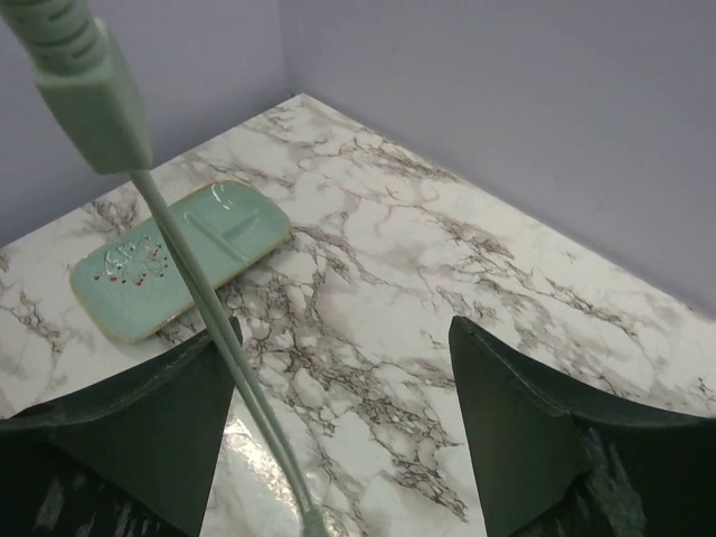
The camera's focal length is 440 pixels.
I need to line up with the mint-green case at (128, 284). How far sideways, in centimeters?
left by 23.7 centimeters

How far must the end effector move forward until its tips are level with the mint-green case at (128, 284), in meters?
around 0.205 meters

